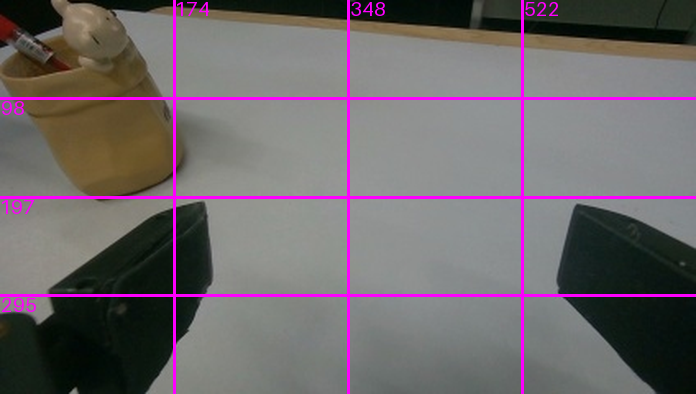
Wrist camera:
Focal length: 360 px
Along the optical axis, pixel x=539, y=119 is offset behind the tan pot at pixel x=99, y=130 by 5.6 cm.
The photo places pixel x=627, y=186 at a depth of 19.7 cm.
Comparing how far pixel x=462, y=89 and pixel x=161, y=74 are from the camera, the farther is pixel x=161, y=74.
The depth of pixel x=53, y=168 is 25.3 cm.
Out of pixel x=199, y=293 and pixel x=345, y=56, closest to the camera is pixel x=199, y=293.
